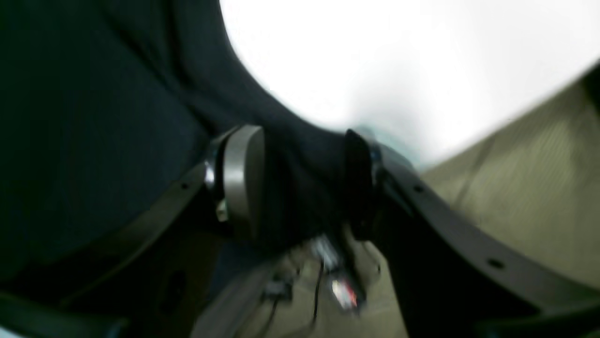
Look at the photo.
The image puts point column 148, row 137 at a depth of 6 inches.
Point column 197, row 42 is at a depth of 5 inches.
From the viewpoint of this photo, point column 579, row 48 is 4 inches away.
